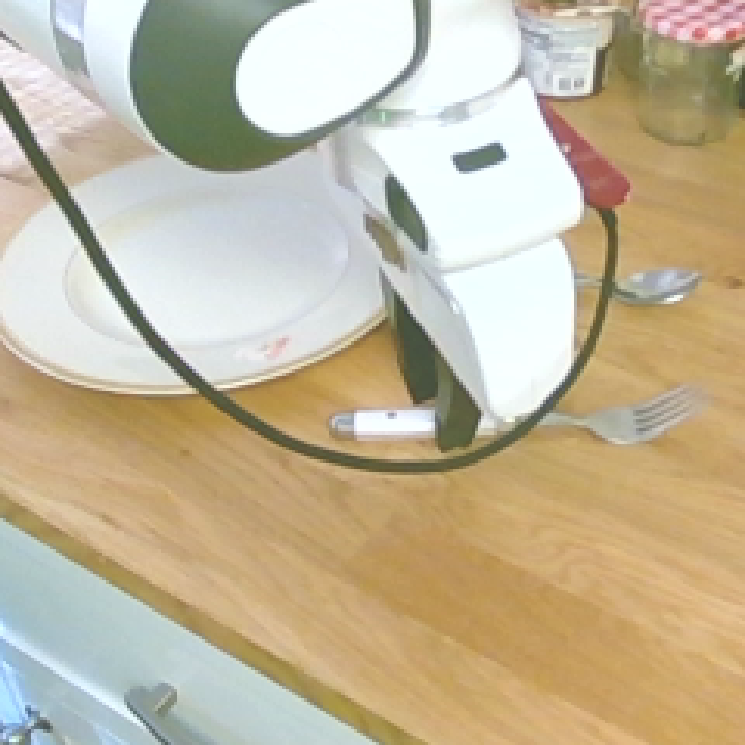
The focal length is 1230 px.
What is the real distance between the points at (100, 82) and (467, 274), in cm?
14.8
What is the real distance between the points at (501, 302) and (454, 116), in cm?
7.3
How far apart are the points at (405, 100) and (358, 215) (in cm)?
14.2
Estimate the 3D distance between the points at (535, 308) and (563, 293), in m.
0.01
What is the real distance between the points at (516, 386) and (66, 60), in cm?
20.5
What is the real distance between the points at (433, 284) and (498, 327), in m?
0.06
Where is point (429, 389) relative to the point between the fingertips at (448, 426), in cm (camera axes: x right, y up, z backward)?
-1.0, 1.9, -0.8
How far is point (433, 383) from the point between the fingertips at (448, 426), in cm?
2.5
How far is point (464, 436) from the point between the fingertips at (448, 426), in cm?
4.2
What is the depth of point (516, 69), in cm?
48.5
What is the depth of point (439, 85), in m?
0.46
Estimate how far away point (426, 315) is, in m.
0.54
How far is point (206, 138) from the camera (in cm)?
38.5
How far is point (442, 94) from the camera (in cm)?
46.1
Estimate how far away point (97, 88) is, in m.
0.40
